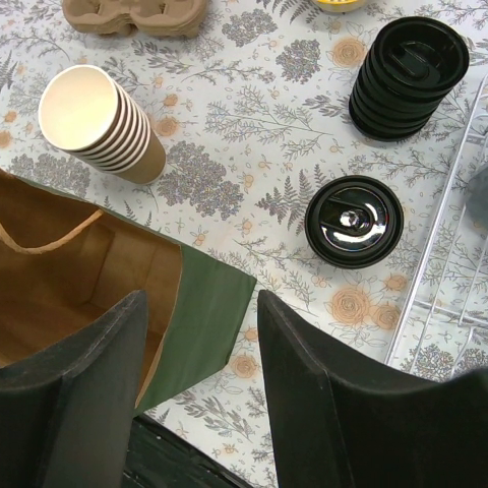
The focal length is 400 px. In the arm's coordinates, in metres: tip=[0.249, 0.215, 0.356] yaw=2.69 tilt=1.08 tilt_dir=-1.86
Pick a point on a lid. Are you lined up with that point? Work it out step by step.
Lid: at (354, 214)
Where the gripper would land, going straight down: (287, 316)
Error right in the picture ~ 0.073 m
Error up in the picture ~ 0.091 m
Picture right, in the arm's axes = (cos(yaw), sin(yaw)) = (cos(2.69), sin(2.69)) = (-0.900, 0.436)
Picture up, in the arm's axes = (-sin(yaw), cos(yaw)) = (-0.436, -0.900)
Move = error right * picture right + error up * picture up = 0.073 * (-0.900, 0.436) + 0.091 * (-0.436, -0.900) = (-0.105, -0.050) m
New position = tip + move = (0.249, 0.215) + (-0.105, -0.050) = (0.144, 0.165) m
Length of the move = sqrt((-0.105)**2 + (-0.050)**2) = 0.116 m
Lined up (within 0.02 m)? 0.116 >= 0.02, so no
